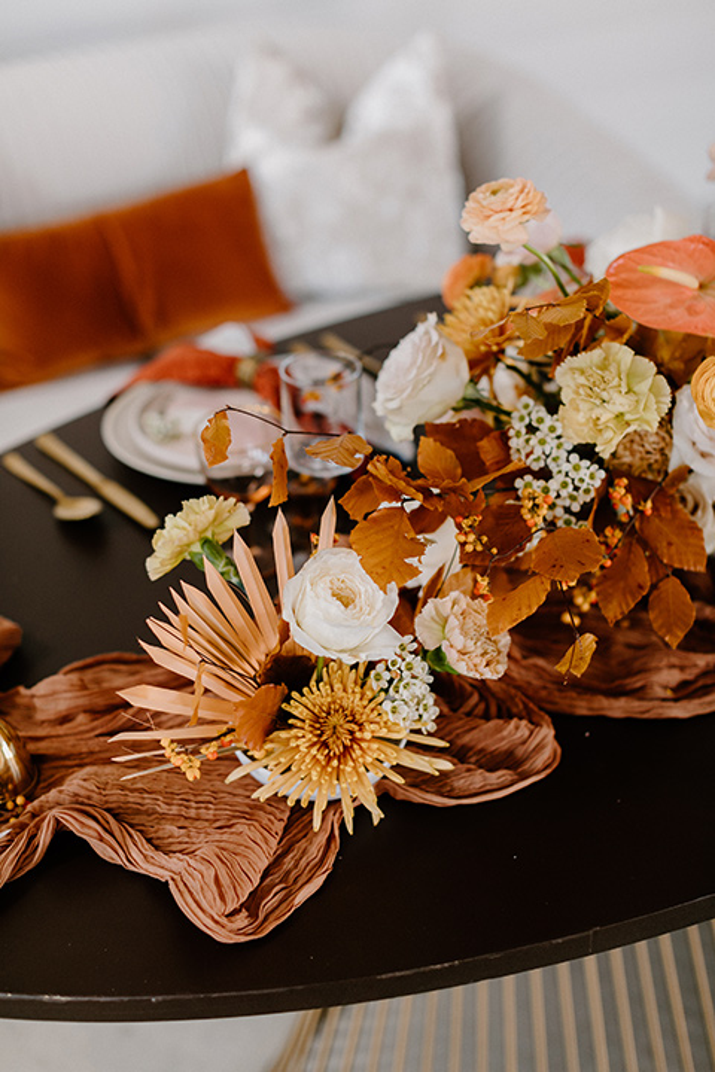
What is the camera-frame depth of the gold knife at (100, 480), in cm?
108.7
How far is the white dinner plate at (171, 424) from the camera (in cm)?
117.1
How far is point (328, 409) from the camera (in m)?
0.979
